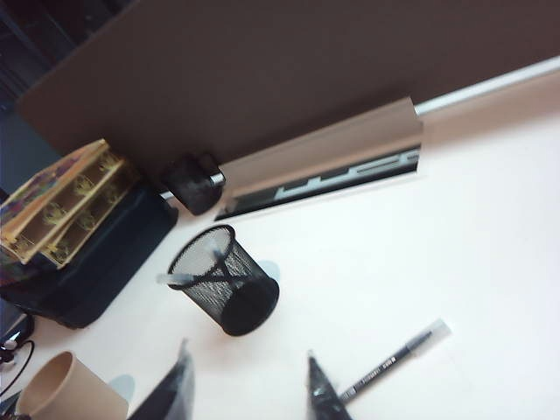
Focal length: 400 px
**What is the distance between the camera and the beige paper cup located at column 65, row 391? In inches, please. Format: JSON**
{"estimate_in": 15.6}

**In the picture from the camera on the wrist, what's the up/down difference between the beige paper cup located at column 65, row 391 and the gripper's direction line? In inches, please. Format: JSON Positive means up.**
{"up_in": -11.0}

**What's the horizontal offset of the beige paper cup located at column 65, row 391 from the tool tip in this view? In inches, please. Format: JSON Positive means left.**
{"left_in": 8.4}

